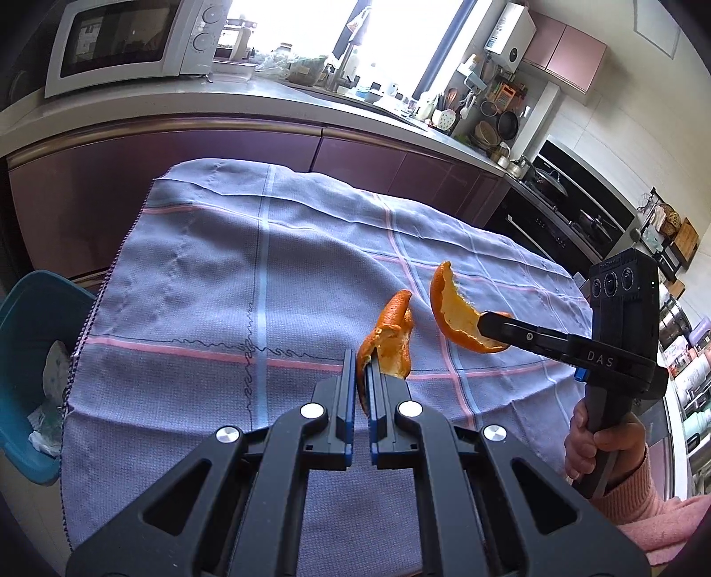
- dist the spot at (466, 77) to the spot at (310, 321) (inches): 76.9
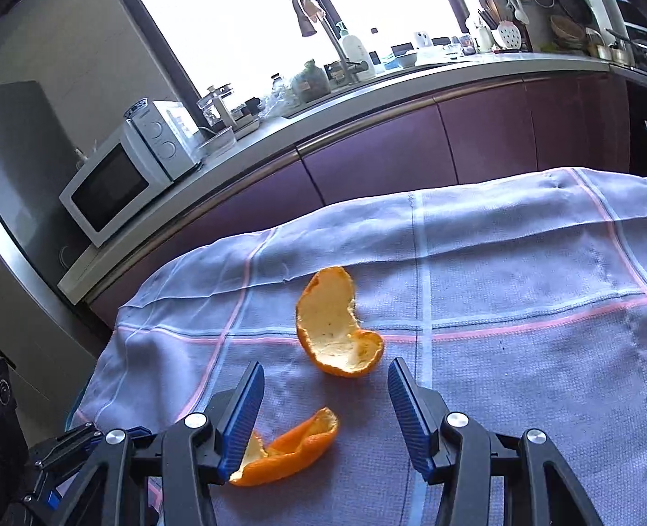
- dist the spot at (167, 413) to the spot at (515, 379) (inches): 9.9
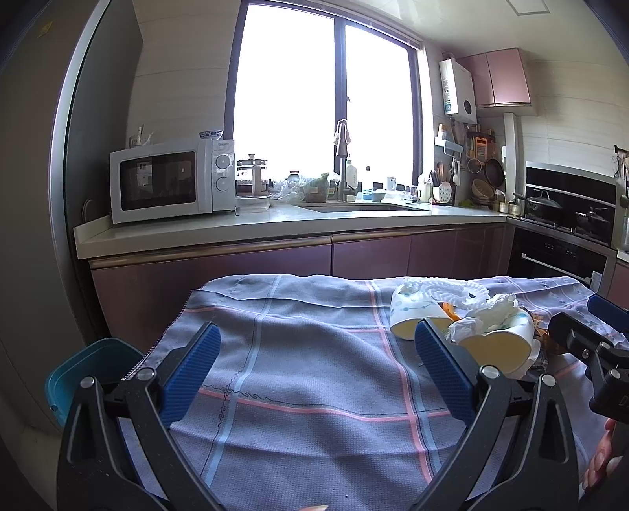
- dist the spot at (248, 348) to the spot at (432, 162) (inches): 73.1
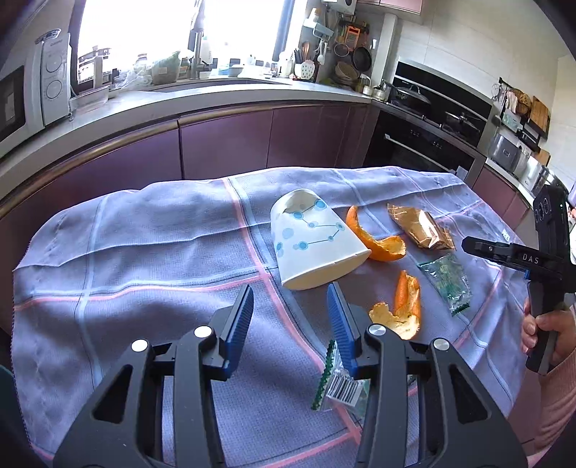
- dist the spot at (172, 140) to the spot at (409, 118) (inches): 58.2
